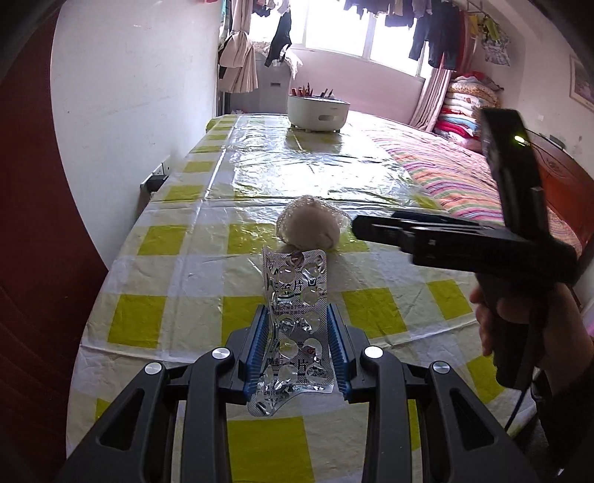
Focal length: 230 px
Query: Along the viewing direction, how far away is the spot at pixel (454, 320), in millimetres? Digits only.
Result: 203
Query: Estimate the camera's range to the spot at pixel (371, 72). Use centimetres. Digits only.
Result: 201.2
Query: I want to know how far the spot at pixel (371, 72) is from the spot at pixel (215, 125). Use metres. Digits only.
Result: 2.475
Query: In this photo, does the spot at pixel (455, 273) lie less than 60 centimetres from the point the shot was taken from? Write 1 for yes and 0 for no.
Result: 1
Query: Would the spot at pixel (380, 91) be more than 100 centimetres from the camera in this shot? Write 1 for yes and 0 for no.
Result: 1
